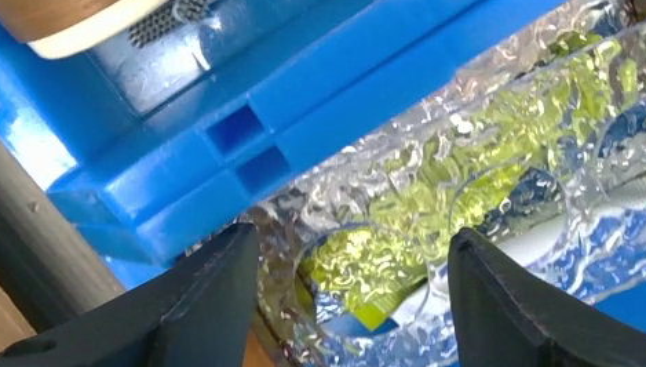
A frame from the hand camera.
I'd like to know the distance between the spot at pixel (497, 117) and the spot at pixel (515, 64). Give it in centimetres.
1.8 centimetres.
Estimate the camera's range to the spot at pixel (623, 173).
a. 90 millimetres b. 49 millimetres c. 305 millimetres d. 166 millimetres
d. 166 millimetres
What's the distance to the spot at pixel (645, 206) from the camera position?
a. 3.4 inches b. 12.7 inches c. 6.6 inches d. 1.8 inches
c. 6.6 inches
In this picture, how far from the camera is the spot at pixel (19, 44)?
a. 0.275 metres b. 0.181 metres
b. 0.181 metres
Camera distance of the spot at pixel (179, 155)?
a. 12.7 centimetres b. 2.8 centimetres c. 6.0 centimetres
a. 12.7 centimetres
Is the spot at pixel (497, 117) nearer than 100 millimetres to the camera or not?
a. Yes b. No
b. No
